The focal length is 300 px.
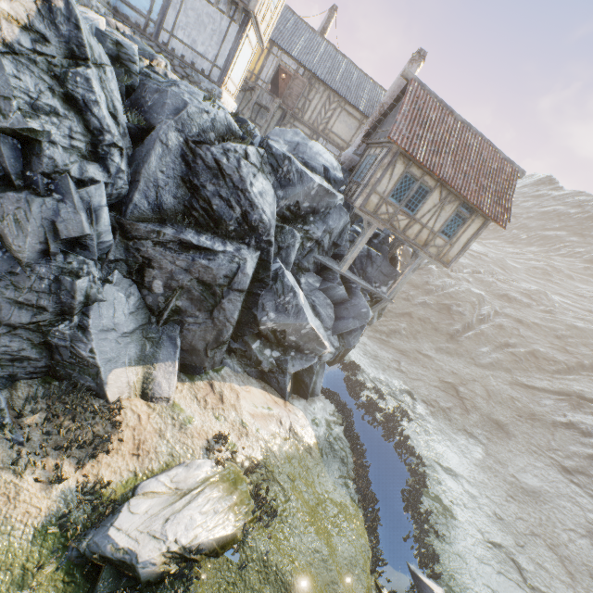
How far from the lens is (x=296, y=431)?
12.2 m

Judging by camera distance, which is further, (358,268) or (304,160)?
(358,268)

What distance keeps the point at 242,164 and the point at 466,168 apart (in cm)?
1101

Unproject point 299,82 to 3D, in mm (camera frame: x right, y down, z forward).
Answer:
(234, -15475, 21391)

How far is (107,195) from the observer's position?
23.8 ft

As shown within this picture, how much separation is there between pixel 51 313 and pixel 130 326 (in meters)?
1.88

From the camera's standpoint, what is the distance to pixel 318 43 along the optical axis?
22344 millimetres

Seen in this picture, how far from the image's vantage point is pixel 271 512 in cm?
854

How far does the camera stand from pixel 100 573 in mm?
5602

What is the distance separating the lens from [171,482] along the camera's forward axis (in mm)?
7387

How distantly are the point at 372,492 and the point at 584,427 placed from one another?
71.0ft

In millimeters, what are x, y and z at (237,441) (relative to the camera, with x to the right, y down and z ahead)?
(-1919, 4730, 9672)

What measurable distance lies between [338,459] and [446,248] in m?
11.5

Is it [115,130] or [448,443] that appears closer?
[115,130]

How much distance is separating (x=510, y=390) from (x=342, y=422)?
20344 millimetres

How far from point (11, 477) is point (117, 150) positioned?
24.2 ft

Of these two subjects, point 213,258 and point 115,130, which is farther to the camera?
point 213,258

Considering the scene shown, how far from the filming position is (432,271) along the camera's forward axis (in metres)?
41.3

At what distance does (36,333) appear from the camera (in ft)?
21.7

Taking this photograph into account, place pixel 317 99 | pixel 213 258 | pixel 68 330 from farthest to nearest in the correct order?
pixel 317 99
pixel 213 258
pixel 68 330

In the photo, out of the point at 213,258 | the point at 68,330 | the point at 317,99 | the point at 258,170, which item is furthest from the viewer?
the point at 317,99

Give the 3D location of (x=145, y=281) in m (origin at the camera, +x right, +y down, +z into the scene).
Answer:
(-4.36, -0.44, 8.54)

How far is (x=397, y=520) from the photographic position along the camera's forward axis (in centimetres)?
1279
